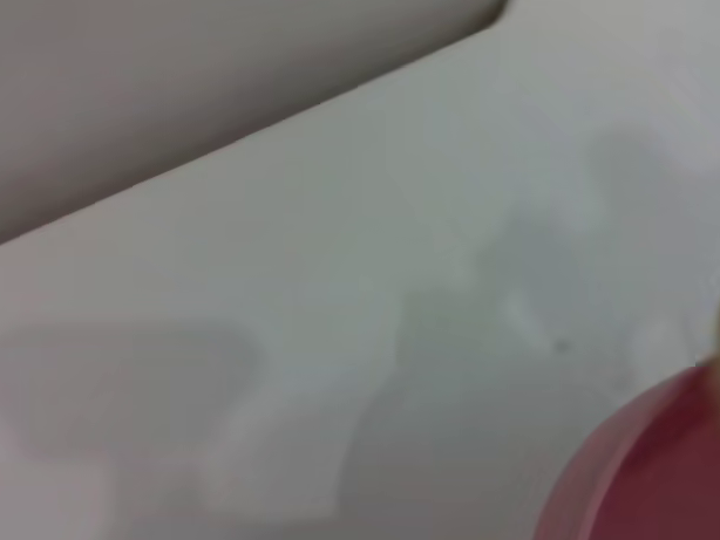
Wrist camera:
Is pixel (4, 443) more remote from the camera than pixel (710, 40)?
no
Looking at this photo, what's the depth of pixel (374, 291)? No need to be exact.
Pixel (374, 291) appears at a camera distance of 320 mm.
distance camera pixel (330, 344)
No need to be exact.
Pixel (330, 344) sits 304 mm from the camera.
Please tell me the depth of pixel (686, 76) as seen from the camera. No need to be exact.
The distance between the lens and pixel (686, 76) is 433 mm.
